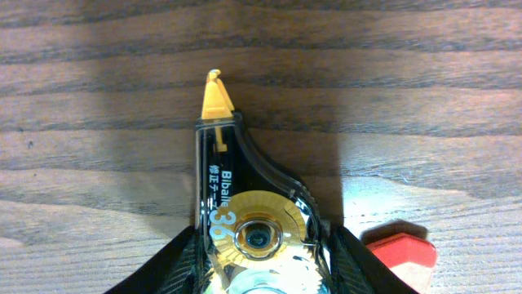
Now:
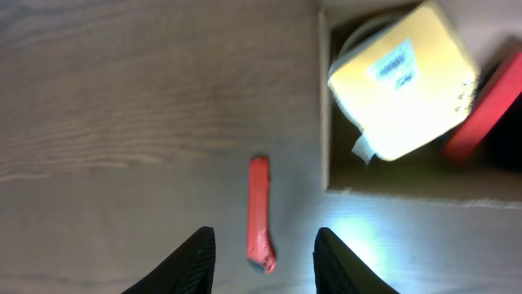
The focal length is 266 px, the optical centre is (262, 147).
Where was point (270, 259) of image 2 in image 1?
out of view
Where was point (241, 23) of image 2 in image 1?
out of view
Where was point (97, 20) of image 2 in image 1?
out of view
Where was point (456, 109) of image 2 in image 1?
out of view
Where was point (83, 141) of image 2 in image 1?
out of view
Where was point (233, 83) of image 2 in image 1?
out of view
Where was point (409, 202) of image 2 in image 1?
out of view
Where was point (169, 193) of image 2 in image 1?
out of view
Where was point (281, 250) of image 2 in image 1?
out of view
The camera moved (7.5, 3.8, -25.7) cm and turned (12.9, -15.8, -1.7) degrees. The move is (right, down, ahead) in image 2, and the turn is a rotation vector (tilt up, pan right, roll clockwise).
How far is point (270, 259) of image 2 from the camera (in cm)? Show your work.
In image 1: out of view, so can't triangulate
Estimated depth ≈ 33.4 cm
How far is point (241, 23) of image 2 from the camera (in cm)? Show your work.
In image 1: out of view, so can't triangulate
Estimated depth ≈ 30.3 cm
